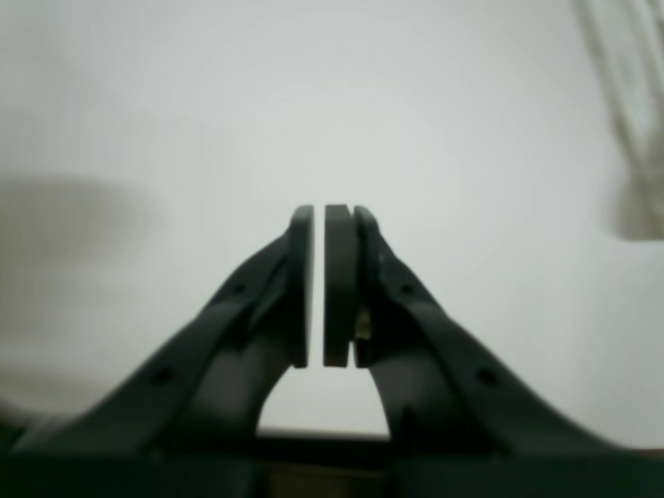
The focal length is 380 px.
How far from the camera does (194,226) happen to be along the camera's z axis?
200 mm

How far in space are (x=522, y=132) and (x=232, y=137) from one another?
0.142 m

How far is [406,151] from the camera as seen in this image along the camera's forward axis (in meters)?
0.186

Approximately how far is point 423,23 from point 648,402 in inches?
8.89

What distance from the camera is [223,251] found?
7.93 inches

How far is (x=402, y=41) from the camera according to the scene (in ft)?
0.583

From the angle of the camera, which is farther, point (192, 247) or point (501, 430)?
point (192, 247)

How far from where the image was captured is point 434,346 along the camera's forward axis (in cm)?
6.9

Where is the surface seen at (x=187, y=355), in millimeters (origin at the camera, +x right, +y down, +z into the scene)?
(-25, 19, 65)

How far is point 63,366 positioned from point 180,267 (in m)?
0.099

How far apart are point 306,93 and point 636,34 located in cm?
15.2

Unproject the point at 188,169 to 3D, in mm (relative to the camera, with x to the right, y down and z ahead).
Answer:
(-75, -41, 196)

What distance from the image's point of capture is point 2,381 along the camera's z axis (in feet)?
0.728

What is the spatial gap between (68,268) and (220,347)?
19.0 centimetres

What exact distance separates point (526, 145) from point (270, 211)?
130 mm

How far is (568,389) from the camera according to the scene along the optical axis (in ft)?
0.656

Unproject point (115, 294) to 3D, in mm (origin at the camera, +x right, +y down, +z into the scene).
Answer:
(-122, 26, 211)

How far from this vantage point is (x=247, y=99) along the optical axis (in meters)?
0.188

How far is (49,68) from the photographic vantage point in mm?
192

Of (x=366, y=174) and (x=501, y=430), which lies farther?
(x=366, y=174)
